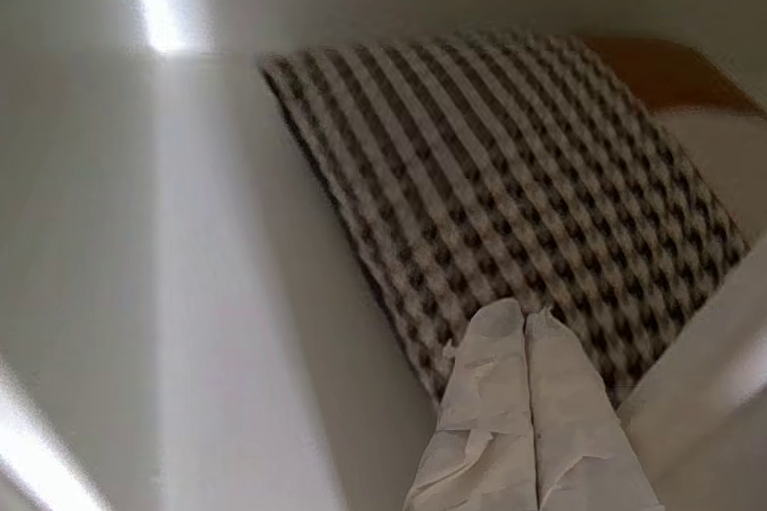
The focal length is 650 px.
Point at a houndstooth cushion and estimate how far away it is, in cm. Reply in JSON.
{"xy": [514, 178], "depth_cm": 46.8}
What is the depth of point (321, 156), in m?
0.553
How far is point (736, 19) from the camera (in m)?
0.739
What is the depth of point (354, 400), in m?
0.459
